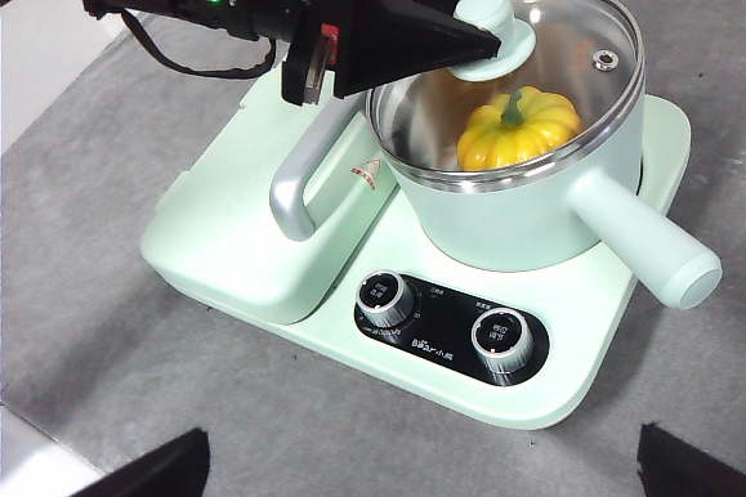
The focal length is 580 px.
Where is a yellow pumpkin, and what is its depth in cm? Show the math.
Location: (525, 122)
Endpoints: (458, 145), (574, 107)
Apparent size = sqrt((574 - 458)^2 + (145 - 107)^2) = 122 px
Real size ≈ 7.5 cm
Depth = focal length * real size / apparent size = 580 * 7.5 / 122 = 35.7 cm
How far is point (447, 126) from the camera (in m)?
0.38
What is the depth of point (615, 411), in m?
0.36
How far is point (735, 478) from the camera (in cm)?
9.7
